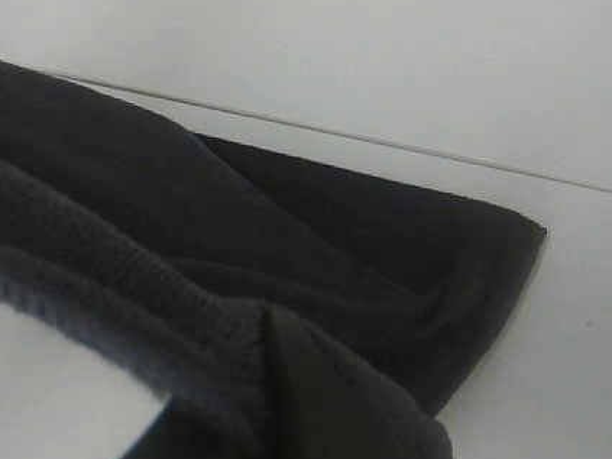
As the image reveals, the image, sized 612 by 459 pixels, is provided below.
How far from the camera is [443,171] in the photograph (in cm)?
46.7

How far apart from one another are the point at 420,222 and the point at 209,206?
0.132 metres

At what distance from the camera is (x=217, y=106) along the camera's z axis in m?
0.487

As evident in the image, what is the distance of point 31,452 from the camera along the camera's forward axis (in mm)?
426

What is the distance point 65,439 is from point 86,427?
0.013 m

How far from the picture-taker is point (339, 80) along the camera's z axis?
1.601 feet

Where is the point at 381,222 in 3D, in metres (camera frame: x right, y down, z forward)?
(0.047, -0.005, 0.459)

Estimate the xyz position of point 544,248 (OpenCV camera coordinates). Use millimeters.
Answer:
(143, 11, 451)

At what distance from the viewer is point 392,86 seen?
0.485m

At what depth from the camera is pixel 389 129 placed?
0.477m

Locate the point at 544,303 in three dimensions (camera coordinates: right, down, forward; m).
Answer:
(0.139, 0.042, 0.441)

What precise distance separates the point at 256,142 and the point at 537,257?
18.8cm

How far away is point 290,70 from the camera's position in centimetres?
49.1

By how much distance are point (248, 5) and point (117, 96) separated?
0.114 metres

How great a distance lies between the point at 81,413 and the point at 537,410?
26.1 cm

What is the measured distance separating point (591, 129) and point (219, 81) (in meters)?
0.243

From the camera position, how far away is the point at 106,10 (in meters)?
0.511

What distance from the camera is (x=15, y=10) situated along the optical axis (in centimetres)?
51.4
